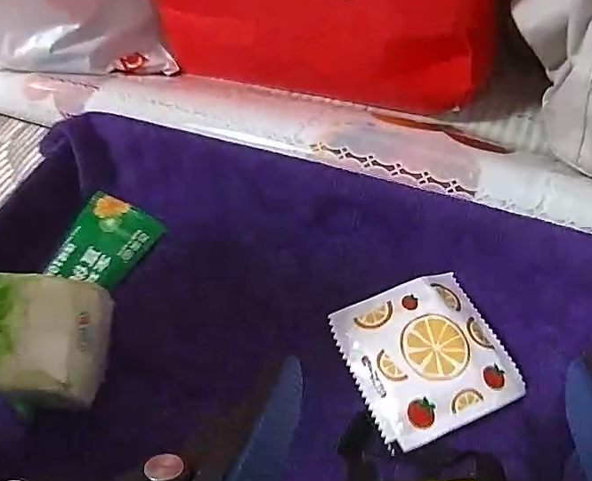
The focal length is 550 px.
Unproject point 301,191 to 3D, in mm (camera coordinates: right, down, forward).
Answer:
(2, -23, 261)

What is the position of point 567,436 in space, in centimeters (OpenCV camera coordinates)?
(9.8, 7.6, 17.9)

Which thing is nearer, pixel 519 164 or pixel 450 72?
pixel 519 164

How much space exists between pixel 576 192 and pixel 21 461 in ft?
0.939

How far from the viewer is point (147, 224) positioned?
0.292 metres

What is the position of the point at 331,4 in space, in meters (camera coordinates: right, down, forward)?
(0.015, -0.131, 0.287)

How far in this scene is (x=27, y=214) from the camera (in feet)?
0.941

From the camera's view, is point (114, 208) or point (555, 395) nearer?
point (555, 395)

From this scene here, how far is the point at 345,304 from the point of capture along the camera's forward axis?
0.242 meters

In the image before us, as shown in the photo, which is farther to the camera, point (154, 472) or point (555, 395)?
point (555, 395)

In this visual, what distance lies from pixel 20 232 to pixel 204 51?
17.6cm

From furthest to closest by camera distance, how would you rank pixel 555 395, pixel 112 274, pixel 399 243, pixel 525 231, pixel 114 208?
pixel 114 208, pixel 112 274, pixel 399 243, pixel 525 231, pixel 555 395

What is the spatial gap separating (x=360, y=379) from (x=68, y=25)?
320 mm

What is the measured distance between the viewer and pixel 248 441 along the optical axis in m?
0.087

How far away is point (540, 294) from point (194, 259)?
0.167m

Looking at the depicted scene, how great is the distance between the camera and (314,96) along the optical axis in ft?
1.123

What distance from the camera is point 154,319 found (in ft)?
0.850

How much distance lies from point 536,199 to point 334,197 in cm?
9.3

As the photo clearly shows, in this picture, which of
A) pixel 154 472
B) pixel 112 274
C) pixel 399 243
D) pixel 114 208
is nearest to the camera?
pixel 154 472

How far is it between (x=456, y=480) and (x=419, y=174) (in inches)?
5.44

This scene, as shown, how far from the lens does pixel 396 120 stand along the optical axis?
30.1cm

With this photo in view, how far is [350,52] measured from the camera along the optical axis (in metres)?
0.304

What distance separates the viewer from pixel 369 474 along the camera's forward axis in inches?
6.83
